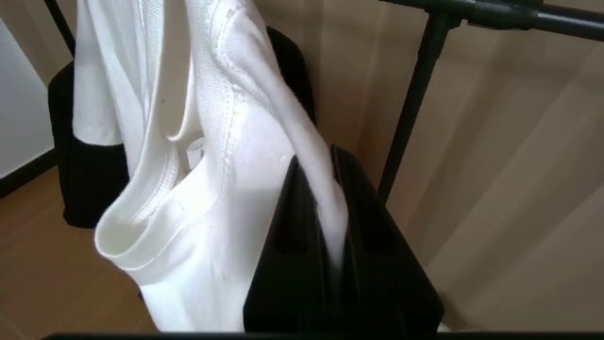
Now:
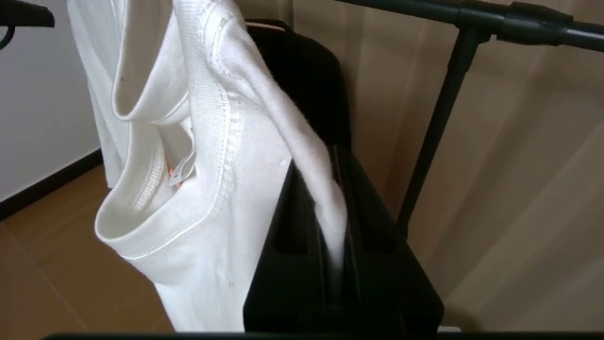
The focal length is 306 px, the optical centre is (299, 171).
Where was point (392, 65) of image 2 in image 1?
[354, 53]
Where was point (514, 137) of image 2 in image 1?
[476, 120]
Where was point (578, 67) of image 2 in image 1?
[532, 50]
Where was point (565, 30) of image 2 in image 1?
[536, 14]
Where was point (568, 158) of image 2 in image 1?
[525, 138]
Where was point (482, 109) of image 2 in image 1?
[445, 94]
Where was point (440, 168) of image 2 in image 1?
[406, 154]
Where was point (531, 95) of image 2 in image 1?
[490, 79]
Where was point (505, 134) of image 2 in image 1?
[467, 118]
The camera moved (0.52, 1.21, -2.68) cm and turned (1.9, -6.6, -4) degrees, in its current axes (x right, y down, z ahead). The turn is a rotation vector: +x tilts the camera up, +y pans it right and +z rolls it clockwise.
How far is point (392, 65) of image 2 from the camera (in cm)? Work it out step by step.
In image 1: (354, 53)
Lens distortion: small
With the camera's turn undone = (354, 53) rotated by (-1.9, 6.6, 4) degrees = (398, 67)
Parallax in x = 398 − 392 = 6 px, too small to triangulate
Depth ≈ 67.7 cm
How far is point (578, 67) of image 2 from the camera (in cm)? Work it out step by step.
In image 1: (532, 50)
Lens distortion: small
With the camera's turn undone = (532, 50) rotated by (-1.9, 6.6, 4) degrees = (598, 69)
Parallax in x = 598 − 578 = 20 px
Pixels from centre = 598 − 299 = 299 px
Depth = (focal length × move right − pixels from centre × move ahead) / parallax = (306 × 0.52 − 299 × (-2.68)) / 20 = (159.12 − (-801.32)) / 20 = 960.44 / 20 = 48.0 cm
